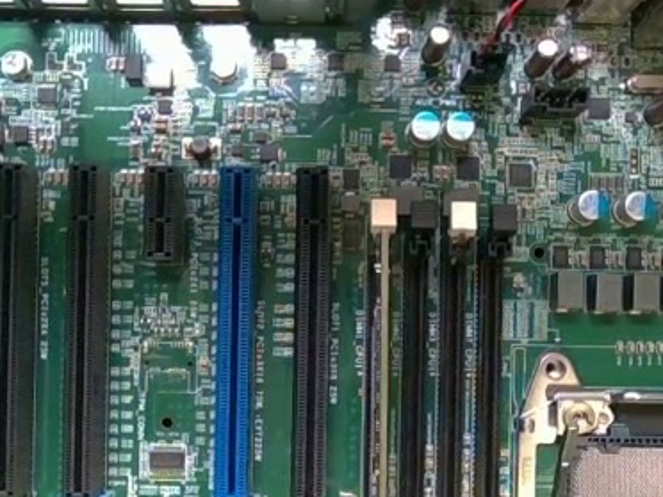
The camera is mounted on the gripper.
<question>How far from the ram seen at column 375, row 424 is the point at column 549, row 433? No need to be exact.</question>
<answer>Roughly 5 centimeters</answer>
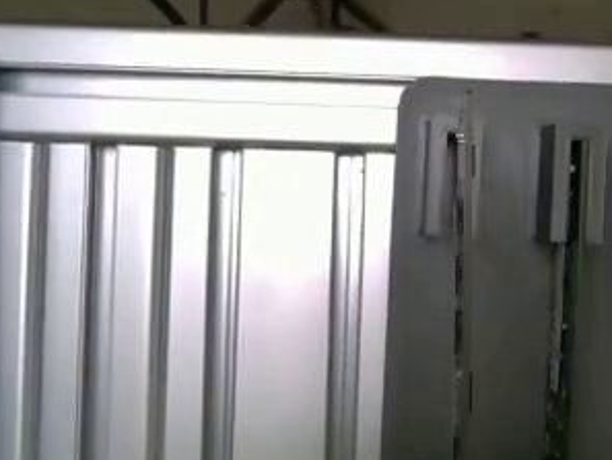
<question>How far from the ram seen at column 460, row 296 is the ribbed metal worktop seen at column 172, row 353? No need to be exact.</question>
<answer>Roughly 9 centimeters</answer>
